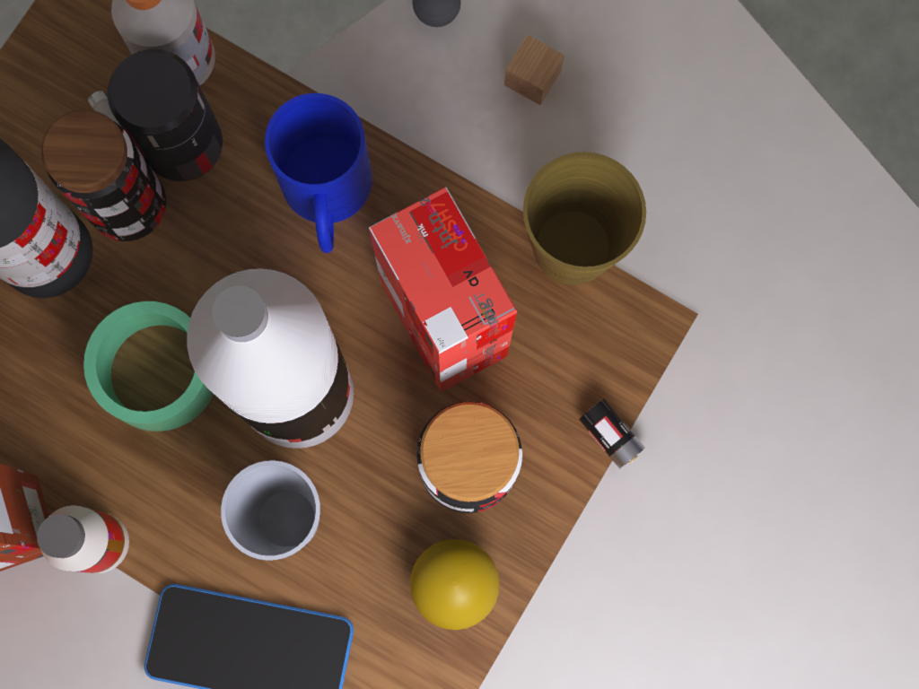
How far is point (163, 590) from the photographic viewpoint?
1.06 meters

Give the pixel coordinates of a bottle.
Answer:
(83,540)

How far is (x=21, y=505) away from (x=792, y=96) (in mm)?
687

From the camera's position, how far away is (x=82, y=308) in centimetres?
111.0

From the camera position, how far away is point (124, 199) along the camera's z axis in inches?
40.36

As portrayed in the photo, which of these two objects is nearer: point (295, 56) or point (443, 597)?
point (443, 597)

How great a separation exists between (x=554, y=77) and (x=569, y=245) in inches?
5.45

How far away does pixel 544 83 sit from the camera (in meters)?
1.11

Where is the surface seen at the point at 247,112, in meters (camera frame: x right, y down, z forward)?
(-0.174, -0.190, 1.141)

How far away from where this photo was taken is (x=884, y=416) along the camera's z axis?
1.10m

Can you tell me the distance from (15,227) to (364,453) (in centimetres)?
31.4

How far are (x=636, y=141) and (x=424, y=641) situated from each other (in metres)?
0.43

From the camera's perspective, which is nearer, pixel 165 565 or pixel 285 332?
pixel 285 332

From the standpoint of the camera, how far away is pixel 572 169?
3.434 ft

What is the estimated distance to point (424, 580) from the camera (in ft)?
3.33

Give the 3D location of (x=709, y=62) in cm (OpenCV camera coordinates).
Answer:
(20.7, -23.3, 115.3)

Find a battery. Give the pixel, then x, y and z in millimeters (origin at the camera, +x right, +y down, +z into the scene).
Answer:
(612, 433), at (117, 68, 1068)

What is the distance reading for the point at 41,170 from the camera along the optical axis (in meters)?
1.13

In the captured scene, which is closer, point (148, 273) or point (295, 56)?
point (148, 273)
